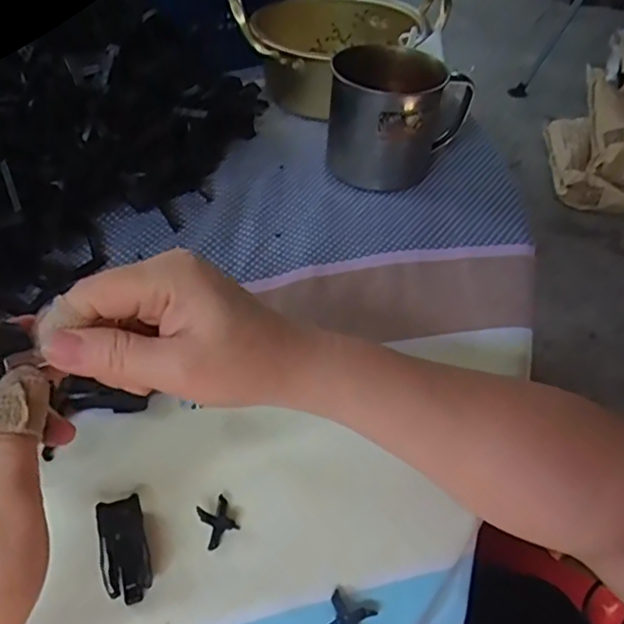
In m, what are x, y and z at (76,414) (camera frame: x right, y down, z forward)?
(-0.134, 0.059, 0.354)

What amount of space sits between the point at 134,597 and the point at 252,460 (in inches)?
3.30

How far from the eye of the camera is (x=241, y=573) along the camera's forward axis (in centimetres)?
29.5

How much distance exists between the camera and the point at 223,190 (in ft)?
1.711

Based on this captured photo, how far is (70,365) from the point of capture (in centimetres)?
24.1

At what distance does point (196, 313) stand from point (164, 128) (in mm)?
309

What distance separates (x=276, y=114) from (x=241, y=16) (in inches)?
3.88

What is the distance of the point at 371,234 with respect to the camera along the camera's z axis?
479mm

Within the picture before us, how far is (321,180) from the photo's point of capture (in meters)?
0.541

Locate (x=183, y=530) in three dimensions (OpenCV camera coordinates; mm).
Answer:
(-63, 108, 306)

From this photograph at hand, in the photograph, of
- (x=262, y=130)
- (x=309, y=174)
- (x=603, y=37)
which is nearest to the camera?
(x=309, y=174)

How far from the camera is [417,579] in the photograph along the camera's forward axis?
0.975 ft

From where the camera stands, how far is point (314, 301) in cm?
42.6

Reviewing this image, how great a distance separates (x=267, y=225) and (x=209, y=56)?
0.824 ft

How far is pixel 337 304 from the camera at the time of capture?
420mm

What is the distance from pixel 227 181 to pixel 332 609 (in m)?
0.361

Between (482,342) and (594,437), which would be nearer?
(594,437)

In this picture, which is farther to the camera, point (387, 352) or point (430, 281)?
point (430, 281)

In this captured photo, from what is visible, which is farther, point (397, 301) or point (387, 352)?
point (397, 301)

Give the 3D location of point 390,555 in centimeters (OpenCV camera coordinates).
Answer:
(3.8, 11.7, 30.0)

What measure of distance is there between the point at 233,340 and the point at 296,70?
1.382ft

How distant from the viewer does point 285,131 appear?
0.610 metres

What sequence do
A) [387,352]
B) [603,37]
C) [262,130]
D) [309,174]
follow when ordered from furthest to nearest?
[603,37] > [262,130] > [309,174] > [387,352]
